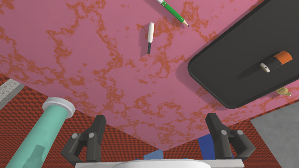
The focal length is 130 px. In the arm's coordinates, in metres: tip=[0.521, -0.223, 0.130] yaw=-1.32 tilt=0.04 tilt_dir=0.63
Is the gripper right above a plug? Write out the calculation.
Plug: at (150, 36)
Where the gripper would land: (152, 41)
Gap right in the picture ≈ -0.003 m
Gap up in the picture ≈ 0.015 m
Picture right, in the arm's axes = (cos(yaw), sin(yaw)) = (cos(-1.32), sin(-1.32)) = (0.248, -0.969)
Picture up, in the arm's axes = (-sin(yaw), cos(yaw)) = (0.969, 0.248)
Move = gap right · picture right + gap up · picture up = -0.003 · (0.248, -0.969) + 0.015 · (0.969, 0.248) = (0.014, 0.007) m
Goal = tip + move = (0.521, -0.223) + (0.014, 0.007) = (0.535, -0.216) m
Distance to move = √(0.014² + 0.007²) = 0.016 m
Lined up (within 0.02 m)? 0.016 < 0.02, so yes
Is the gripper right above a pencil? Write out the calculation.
Pencil: at (172, 11)
Where the gripper would land: (152, 41)
Gap right in the picture ≈ 0.037 m
Gap up in the picture ≈ 0.062 m
Picture right, in the arm's axes = (cos(yaw), sin(yaw)) = (cos(-1.32), sin(-1.32)) = (0.248, -0.969)
Picture up, in the arm's axes = (-sin(yaw), cos(yaw)) = (0.969, 0.248)
Move = gap right · picture right + gap up · picture up = 0.037 · (0.248, -0.969) + 0.062 · (0.969, 0.248) = (0.069, -0.020) m
Goal = tip + move = (0.521, -0.223) + (0.069, -0.020) = (0.590, -0.243) m
Distance to move = √(0.069² + (-0.020)²) = 0.072 m
Lined up (within 0.02 m)? 0.072 ≥ 0.02, so no
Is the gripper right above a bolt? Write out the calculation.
Bolt: at (283, 91)
Where the gripper would land: (152, 41)
Gap right in the picture ≈ 0.369 m
Gap up in the picture ≈ -0.138 m
Picture right, in the arm's axes = (cos(yaw), sin(yaw)) = (cos(-1.32), sin(-1.32)) = (0.248, -0.969)
Picture up, in the arm's axes = (-sin(yaw), cos(yaw)) = (0.969, 0.248)
Move = gap right · picture right + gap up · picture up = 0.369 · (0.248, -0.969) + (-0.138) · (0.969, 0.248) = (-0.042, -0.392) m
Goal = tip + move = (0.521, -0.223) + (-0.042, -0.392) = (0.479, -0.615) m
Distance to move = √((-0.042)² + (-0.392)²) = 0.394 m
Lined up (within 0.02 m)? 0.394 ≥ 0.02, so no
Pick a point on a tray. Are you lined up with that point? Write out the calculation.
Tray: at (246, 52)
Where the gripper would land: (152, 41)
Gap right in the picture ≈ 0.220 m
Gap up in the picture ≈ -0.025 m
Picture right, in the arm's axes = (cos(yaw), sin(yaw)) = (cos(-1.32), sin(-1.32)) = (0.248, -0.969)
Picture up, in the arm's axes = (-sin(yaw), cos(yaw)) = (0.969, 0.248)
Move = gap right · picture right + gap up · picture up = 0.220 · (0.248, -0.969) + (-0.025) · (0.969, 0.248) = (0.030, -0.219) m
Goal = tip + move = (0.521, -0.223) + (0.030, -0.219) = (0.551, -0.442) m
Distance to move = √(0.030² + (-0.219)²) = 0.221 m
Lined up (within 0.02 m)? 0.221 ≥ 0.02, so no
